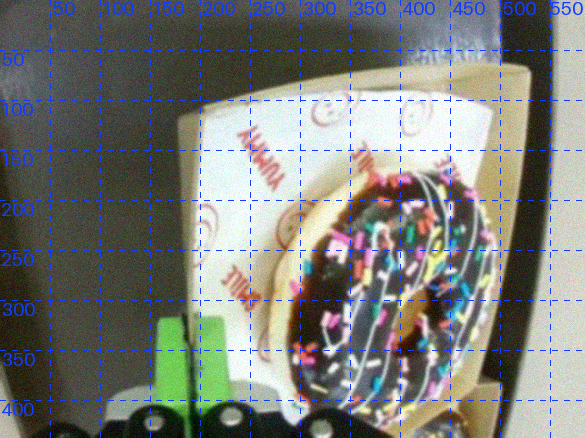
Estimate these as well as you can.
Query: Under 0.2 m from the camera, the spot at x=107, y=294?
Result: nope
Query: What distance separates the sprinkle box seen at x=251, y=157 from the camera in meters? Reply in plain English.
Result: Depth: 0.147 m.
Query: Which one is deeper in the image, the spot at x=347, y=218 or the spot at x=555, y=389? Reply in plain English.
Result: The spot at x=555, y=389 is the more distant one.
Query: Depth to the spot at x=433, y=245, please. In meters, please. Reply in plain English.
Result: It's roughly 0.175 m from the lens.
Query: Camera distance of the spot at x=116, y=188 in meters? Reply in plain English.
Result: 0.272 m or so.
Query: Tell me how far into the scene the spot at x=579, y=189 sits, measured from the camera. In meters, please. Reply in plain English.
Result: 0.296 m from the camera.
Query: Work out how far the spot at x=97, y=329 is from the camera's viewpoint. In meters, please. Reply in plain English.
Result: It's roughly 0.299 m from the lens.
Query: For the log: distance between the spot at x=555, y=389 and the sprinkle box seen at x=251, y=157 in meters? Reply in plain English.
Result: Just about 0.304 m.
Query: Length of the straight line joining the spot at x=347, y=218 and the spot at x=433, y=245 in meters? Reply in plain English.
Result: Approximately 0.033 m.
